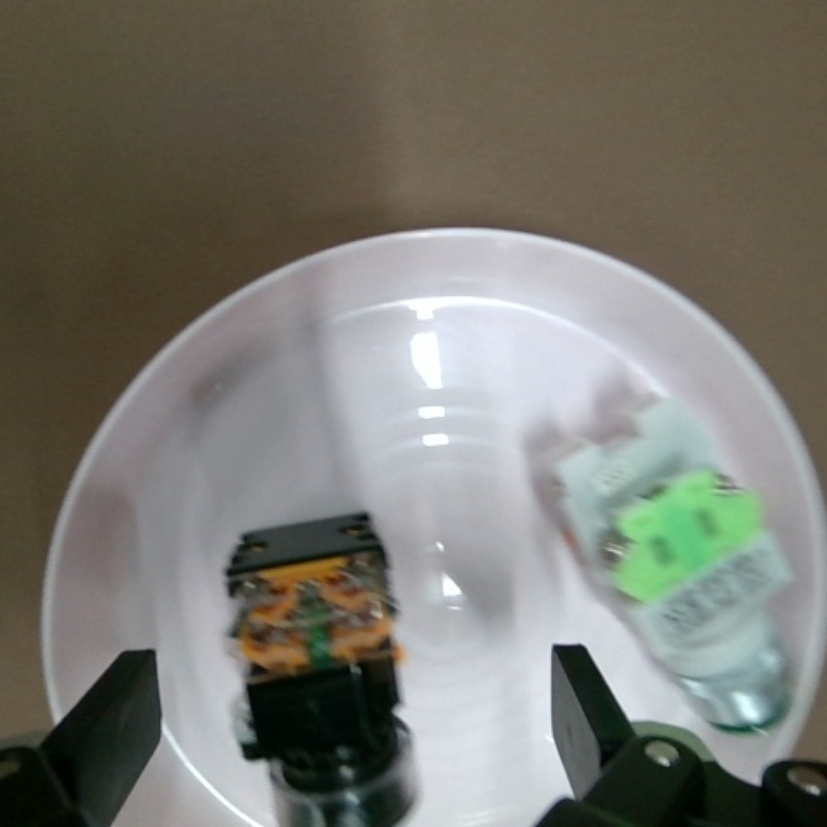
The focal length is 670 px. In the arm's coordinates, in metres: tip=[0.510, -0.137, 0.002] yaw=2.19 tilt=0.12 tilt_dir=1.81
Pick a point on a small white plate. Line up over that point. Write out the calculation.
Small white plate: pixel (400, 378)
Going straight down, the gripper lands at: (354, 658)
Offset right in the image ≈ 0.012 m
Offset up in the image ≈ 0.069 m
Image right, in the arm's axes = (cos(yaw), sin(yaw)) = (cos(2.19), sin(2.19)) = (-0.580, 0.814)
Image up, in the arm's axes = (-sin(yaw), cos(yaw)) = (-0.814, -0.580)
Move = offset right × image right + offset up × image up = 0.012 × (-0.580, 0.814) + 0.069 × (-0.814, -0.580) = (-0.063, -0.030) m
New position = tip + move = (0.510, -0.137) + (-0.063, -0.030) = (0.447, -0.167) m
Length of the move = √((-0.063)² + (-0.030)²) = 0.070 m
Lined up before moving (within 0.02 m)? 0.070 ≥ 0.02, so no
